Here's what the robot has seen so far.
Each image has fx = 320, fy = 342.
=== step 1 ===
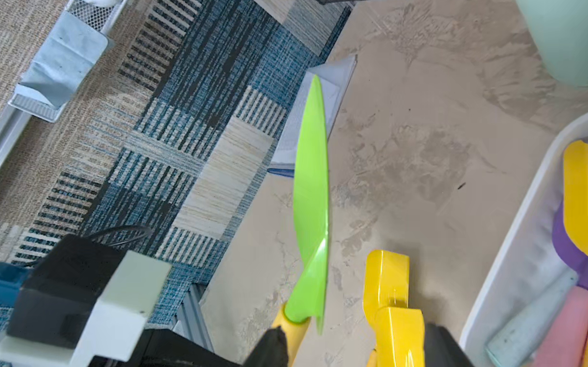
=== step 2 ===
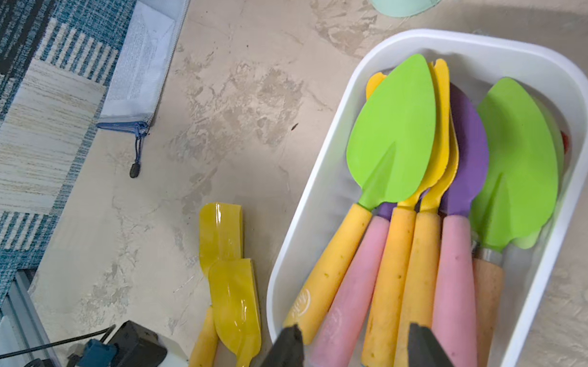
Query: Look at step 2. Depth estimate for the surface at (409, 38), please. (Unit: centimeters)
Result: 22.4 centimetres.
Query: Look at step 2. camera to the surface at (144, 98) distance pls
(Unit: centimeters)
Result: 57.1 centimetres.
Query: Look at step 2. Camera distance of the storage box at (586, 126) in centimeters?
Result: 14.9 centimetres.
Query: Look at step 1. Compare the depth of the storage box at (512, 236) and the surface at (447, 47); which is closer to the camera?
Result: The storage box at (512, 236).
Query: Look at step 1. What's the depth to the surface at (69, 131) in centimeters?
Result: 63.3 centimetres.
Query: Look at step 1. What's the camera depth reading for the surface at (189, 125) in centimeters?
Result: 70.5 centimetres.
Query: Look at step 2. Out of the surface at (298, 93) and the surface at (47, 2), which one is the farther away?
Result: The surface at (47, 2).
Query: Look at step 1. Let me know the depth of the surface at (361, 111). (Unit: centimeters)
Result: 54.4 centimetres.
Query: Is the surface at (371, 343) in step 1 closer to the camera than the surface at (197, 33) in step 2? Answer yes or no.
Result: Yes.
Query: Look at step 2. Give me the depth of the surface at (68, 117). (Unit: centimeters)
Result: 68.6 centimetres.
